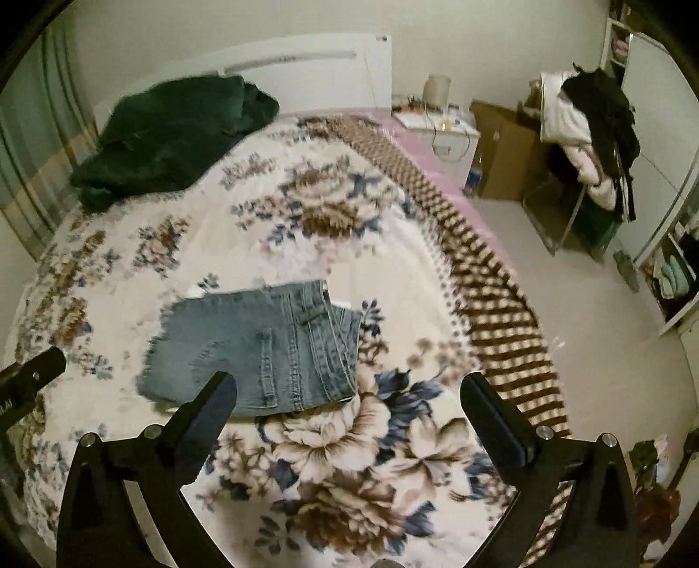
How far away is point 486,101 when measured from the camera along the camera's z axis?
4.438 ft

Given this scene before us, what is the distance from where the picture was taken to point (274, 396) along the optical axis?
359 mm

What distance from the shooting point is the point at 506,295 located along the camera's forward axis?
0.52 m

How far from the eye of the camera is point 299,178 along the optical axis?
31.52 inches

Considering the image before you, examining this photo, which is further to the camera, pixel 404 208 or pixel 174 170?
pixel 174 170

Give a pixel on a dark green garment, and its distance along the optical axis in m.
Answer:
(175,135), 0.775 m

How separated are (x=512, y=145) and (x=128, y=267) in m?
2.00

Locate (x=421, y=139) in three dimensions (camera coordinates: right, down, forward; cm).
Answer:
(41.6, -87.0, 126.2)

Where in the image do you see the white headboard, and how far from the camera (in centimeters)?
(305, 74), 110.3 centimeters

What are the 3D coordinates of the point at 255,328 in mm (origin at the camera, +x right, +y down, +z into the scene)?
(-150, 53, 423)

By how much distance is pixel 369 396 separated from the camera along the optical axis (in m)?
0.42

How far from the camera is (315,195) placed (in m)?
0.73

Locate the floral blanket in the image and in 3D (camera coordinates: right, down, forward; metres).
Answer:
[350,458], at (0.007, 0.253, 0.365)

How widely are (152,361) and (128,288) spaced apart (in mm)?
364

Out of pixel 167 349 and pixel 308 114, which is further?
pixel 308 114

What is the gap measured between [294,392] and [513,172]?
1.87 metres

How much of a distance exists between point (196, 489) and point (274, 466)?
0.16 metres

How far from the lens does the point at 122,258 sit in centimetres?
60.7

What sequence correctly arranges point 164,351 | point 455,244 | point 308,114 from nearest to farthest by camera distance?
point 164,351 < point 455,244 < point 308,114

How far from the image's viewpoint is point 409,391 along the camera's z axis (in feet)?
1.38
